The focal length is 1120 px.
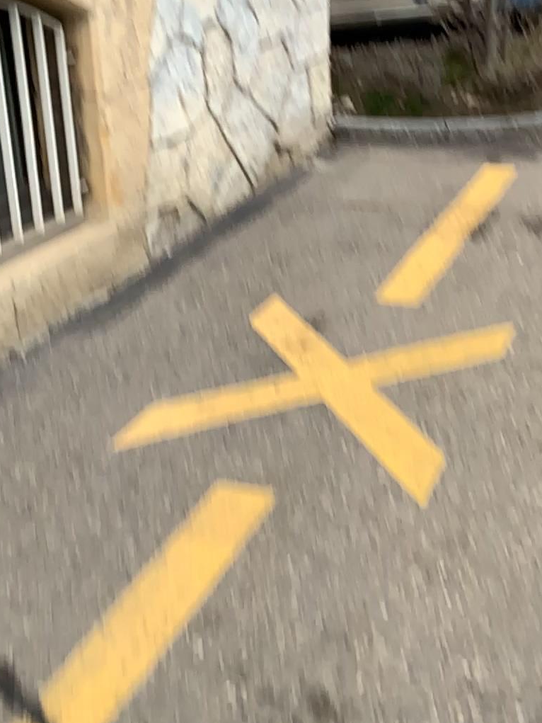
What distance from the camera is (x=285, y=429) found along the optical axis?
9.47 ft

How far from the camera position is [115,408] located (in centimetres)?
304

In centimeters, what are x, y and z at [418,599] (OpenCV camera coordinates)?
(29, 47, 226)

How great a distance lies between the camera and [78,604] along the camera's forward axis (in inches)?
90.4

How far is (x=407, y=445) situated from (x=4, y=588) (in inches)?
37.8

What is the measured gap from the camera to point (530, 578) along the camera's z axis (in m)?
2.30

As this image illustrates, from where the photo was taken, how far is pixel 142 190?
3.87 meters

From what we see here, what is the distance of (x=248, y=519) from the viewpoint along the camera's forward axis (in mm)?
2540

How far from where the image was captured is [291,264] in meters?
4.07

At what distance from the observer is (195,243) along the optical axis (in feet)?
14.1

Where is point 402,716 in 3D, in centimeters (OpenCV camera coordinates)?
(23, 61, 196)

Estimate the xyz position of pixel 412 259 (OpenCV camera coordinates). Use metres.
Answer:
(0.52, -0.37, 4.07)

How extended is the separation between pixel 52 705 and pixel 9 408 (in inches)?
46.4

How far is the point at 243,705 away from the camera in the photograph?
79.0 inches
